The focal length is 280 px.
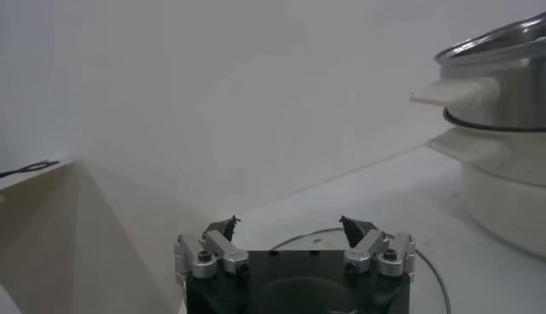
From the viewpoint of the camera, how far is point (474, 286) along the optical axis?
0.28m

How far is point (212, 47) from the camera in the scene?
56.1cm

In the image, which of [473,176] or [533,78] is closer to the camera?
[533,78]

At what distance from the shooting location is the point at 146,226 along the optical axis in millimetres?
661

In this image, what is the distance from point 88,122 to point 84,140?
40 millimetres

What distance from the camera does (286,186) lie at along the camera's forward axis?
659 millimetres

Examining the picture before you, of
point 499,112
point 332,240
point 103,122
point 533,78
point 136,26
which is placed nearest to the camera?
point 533,78

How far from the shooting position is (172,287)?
2.340 ft

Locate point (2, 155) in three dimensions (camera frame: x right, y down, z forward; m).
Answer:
(-0.575, -0.005, 0.587)

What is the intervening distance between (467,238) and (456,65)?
0.696 feet

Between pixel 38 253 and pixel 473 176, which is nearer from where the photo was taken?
pixel 473 176

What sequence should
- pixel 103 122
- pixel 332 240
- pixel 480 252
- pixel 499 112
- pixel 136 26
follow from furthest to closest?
pixel 103 122 > pixel 136 26 > pixel 332 240 > pixel 480 252 > pixel 499 112

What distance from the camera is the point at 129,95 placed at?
57.3 cm

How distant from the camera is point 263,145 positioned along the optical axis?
2.057 feet

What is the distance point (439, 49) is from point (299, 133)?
0.35 metres

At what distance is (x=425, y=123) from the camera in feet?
2.10

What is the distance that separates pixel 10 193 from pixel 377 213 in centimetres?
76.2

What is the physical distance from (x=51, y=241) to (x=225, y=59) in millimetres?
584

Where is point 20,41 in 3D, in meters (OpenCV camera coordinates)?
(-0.484, -0.222, 0.530)

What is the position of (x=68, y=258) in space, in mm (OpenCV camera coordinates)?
(-495, 240, 668)

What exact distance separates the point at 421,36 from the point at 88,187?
0.79m

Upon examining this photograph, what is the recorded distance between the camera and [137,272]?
69.4 centimetres

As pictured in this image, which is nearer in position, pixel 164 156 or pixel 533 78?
pixel 533 78
